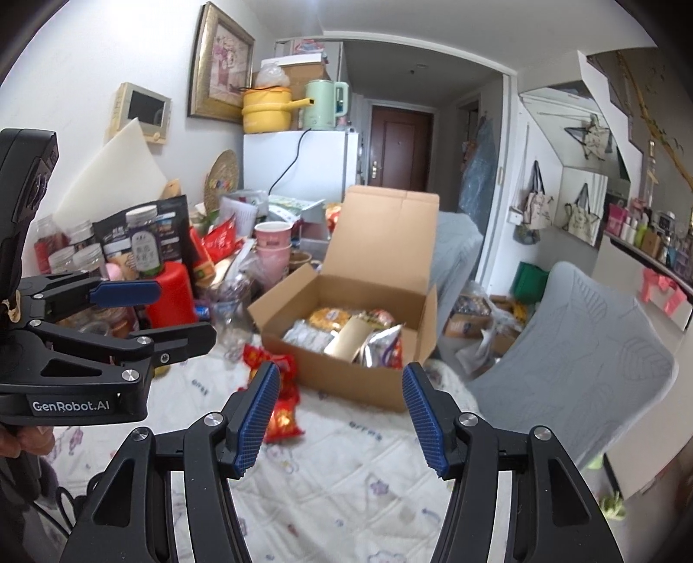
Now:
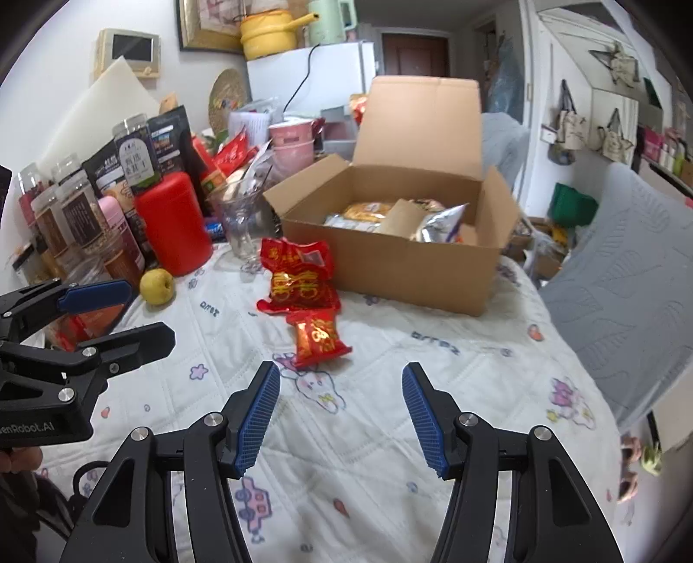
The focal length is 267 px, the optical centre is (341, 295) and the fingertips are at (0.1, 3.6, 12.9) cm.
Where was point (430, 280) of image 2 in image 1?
[365, 388]
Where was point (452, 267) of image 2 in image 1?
[383, 380]
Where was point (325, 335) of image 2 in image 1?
[287, 421]
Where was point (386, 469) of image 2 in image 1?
[322, 510]
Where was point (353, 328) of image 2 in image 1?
[307, 416]
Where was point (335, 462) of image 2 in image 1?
[290, 502]
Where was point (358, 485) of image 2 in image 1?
[304, 517]
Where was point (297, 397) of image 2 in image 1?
[267, 461]
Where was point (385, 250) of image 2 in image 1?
[334, 367]
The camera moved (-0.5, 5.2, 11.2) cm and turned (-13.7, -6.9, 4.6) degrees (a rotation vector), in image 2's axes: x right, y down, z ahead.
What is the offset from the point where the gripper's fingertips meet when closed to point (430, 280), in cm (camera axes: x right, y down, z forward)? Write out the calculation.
In image 1: (365, 388)
Lens distortion: too large to triangulate
Estimated depth: about 25.6 cm
Right of the camera: about 8.9 cm
Down from the camera: about -1.5 cm
From the fingertips = (right, down, depth) - fingertips = (8.9, -1.5, 25.6) - (0.1, 3.6, 12.9) = (8.8, -5.1, 12.7) cm
Between the fingers? no
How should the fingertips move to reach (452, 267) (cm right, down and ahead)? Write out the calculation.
In image 1: (383, 380)
Lens distortion: too large to triangulate
Estimated depth: about 23.6 cm
Right of the camera: about 10.5 cm
Down from the camera: about -2.6 cm
From the fingertips = (right, down, depth) - fingertips = (10.5, -2.6, 23.6) - (0.1, 3.6, 12.9) = (10.4, -6.2, 10.7) cm
Between the fingers? no
